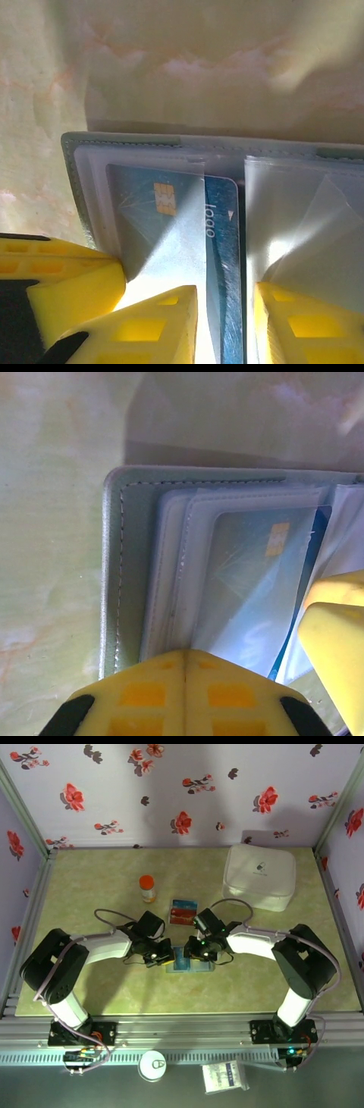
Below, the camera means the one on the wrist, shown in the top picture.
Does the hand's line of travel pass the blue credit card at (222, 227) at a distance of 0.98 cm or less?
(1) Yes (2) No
(2) No
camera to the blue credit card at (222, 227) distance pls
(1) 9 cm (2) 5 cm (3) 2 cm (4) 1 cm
(1) 9 cm
